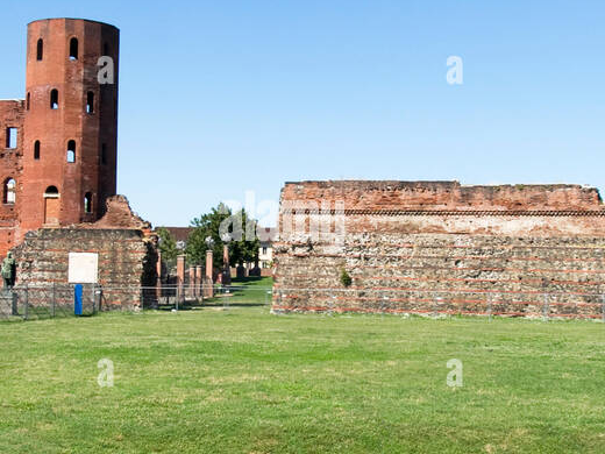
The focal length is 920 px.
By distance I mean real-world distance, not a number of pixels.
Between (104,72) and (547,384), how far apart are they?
1714 inches

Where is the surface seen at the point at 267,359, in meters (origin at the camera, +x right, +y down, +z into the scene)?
(-0.86, 3.20, 22.01)

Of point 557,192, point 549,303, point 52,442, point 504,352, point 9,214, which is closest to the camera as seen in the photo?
point 52,442

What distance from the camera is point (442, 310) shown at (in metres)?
40.5

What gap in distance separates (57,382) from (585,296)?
2760 centimetres

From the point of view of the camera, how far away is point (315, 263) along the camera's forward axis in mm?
42276

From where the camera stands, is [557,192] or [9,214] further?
[9,214]

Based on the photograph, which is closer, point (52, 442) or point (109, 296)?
point (52, 442)

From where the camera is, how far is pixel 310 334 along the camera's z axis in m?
28.4

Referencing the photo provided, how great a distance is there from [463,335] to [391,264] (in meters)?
13.3

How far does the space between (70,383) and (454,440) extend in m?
8.39

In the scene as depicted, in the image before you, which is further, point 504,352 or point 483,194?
point 483,194

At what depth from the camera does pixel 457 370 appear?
19504mm

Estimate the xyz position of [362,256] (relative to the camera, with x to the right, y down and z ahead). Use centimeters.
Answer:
(273, 140, 4219)

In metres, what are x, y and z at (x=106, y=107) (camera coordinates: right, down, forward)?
(-12.16, -7.33, 57.16)

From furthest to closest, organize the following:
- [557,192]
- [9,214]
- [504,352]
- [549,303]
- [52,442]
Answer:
[9,214] → [557,192] → [549,303] → [504,352] → [52,442]

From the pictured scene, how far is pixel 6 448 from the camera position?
43.3ft

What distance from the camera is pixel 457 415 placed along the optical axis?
1506cm

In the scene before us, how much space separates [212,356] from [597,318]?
2233 cm

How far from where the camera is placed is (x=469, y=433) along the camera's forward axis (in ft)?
45.9

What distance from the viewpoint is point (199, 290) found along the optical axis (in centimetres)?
5568

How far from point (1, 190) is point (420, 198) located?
95.6ft

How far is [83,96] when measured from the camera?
55853 mm
